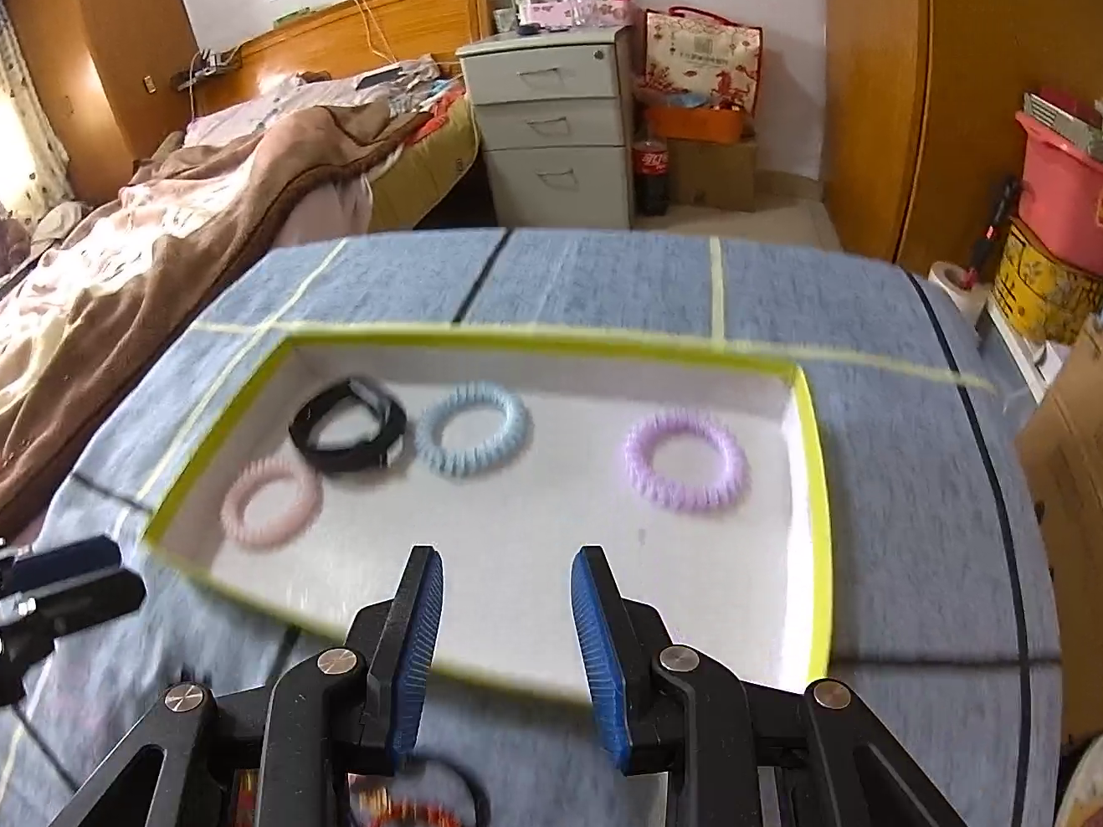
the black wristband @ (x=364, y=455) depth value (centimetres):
23.2
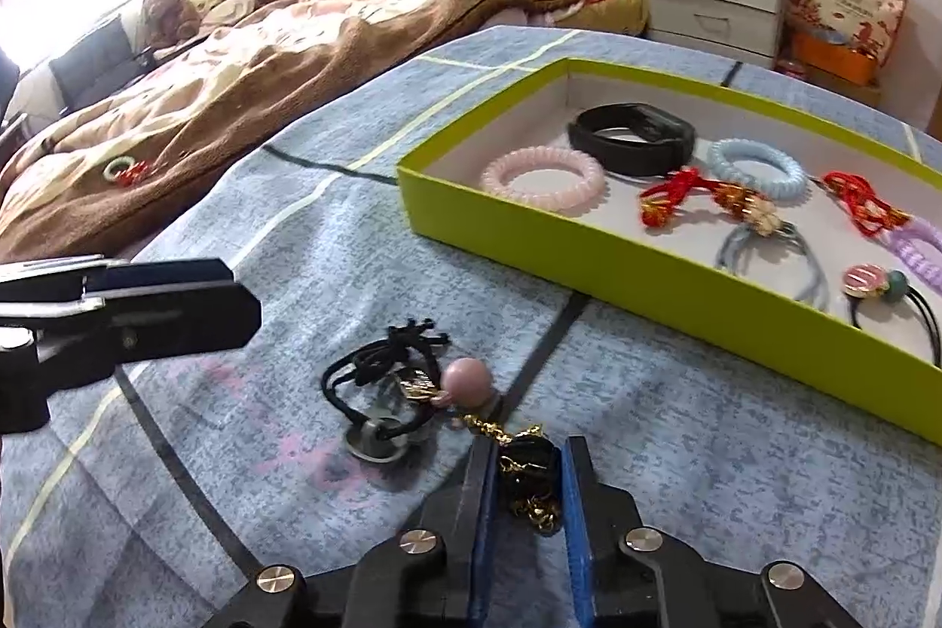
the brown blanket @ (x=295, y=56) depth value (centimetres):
61.8
